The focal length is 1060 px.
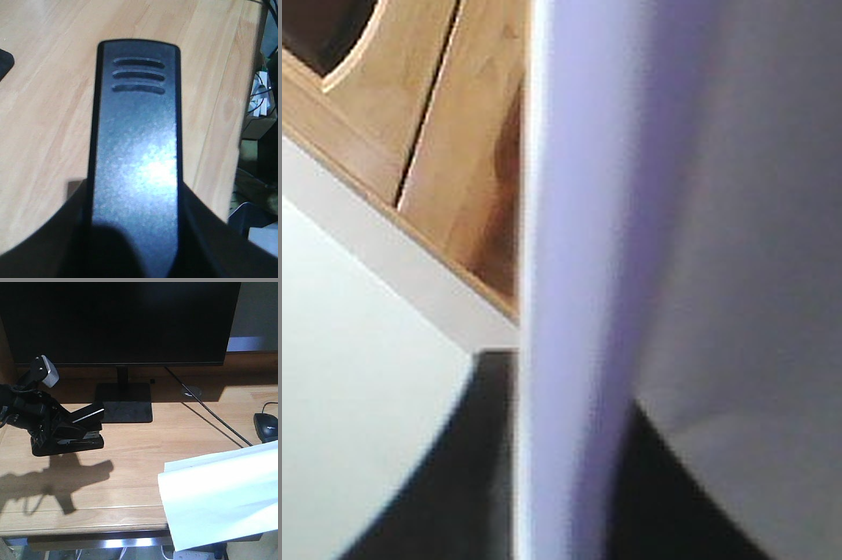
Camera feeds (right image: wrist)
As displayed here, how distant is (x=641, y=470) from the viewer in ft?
0.302

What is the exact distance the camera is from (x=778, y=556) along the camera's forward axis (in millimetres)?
340

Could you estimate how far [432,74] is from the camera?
815mm

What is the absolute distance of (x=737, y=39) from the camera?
376 mm

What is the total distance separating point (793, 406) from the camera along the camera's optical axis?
0.459 meters

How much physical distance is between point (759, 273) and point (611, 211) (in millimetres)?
229

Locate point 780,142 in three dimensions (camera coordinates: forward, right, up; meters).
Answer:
(0.399, 0.082, 0.052)

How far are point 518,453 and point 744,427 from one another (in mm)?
389

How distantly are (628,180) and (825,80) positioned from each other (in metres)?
0.145

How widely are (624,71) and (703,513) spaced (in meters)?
0.132

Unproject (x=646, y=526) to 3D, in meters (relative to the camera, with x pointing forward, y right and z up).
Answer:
(0.083, 0.006, -0.018)

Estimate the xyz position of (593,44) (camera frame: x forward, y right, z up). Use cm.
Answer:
(22.1, 0.7, 5.0)

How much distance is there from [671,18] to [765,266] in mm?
162

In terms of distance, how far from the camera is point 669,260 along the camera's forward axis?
452 millimetres

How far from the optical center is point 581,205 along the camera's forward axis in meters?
0.237

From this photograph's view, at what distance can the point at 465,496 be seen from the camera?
8.7 centimetres

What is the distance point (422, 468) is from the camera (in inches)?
3.54
